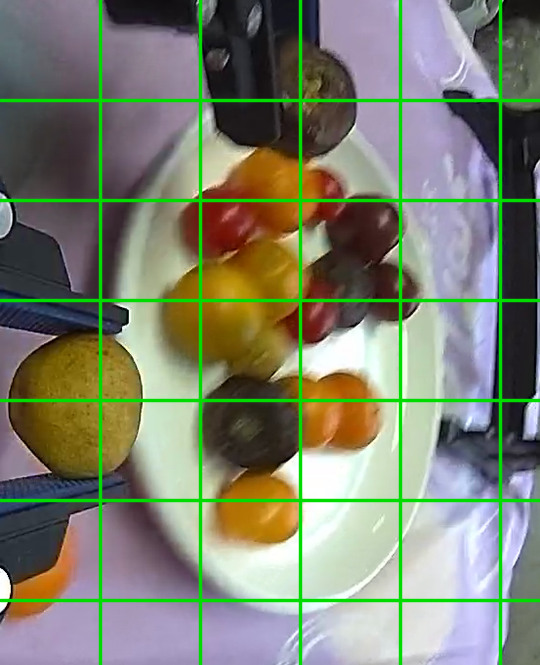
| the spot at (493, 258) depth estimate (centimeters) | 56 |
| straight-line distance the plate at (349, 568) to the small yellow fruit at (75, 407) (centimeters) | 24 |
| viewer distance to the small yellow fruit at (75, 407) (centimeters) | 10 |
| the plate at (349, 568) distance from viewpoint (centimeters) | 30 |
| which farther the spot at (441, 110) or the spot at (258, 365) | spot at (441, 110) |
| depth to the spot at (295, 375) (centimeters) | 28 |
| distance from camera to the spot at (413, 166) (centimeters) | 45 |
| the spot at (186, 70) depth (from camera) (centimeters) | 29 |
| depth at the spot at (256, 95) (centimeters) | 15 |
